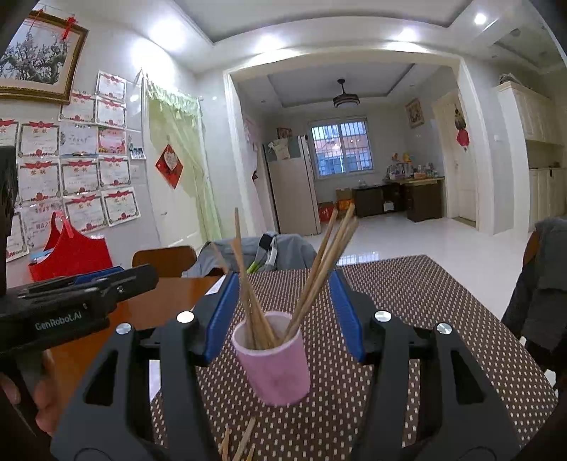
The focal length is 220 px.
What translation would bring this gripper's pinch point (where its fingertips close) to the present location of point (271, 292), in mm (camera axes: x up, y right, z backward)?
(-148, -31, -405)

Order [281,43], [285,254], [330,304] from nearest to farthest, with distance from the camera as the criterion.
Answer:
[330,304]
[285,254]
[281,43]

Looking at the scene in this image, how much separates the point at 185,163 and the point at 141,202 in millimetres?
887

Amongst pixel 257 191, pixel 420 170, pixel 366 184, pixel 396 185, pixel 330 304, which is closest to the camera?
pixel 330 304

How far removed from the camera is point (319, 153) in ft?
15.317

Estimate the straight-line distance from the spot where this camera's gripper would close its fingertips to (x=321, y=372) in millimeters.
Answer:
228

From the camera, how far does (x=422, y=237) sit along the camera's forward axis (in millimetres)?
2531

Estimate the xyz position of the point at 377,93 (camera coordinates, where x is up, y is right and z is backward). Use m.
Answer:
(2.603, 1.953, -3.704)

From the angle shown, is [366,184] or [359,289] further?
[366,184]

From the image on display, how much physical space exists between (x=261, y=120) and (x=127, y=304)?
3972mm

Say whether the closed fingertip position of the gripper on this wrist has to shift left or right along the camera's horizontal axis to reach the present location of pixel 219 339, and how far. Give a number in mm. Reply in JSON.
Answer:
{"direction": "left", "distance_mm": 28}

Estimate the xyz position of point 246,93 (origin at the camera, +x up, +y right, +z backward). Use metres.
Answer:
(2.032, -0.603, -3.103)

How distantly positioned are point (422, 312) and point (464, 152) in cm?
346.3

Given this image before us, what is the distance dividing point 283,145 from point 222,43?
84.92 inches

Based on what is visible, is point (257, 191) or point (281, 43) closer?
point (281, 43)

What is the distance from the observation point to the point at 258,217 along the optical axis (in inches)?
101.17

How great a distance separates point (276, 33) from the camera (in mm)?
1619

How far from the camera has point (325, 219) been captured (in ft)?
15.132

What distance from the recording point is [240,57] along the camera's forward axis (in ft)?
6.436

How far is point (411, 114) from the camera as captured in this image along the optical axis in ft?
11.735

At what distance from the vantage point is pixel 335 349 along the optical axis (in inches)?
11.78

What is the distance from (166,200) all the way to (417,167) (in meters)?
4.453

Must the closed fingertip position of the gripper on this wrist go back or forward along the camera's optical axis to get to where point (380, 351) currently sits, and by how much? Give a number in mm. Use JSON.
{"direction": "back", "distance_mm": 68}

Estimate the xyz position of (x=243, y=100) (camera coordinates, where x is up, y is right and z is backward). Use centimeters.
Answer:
(177.8, -59.7, -291.7)

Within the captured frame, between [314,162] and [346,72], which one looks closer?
[346,72]

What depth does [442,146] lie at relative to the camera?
2762mm

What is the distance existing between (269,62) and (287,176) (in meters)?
2.006
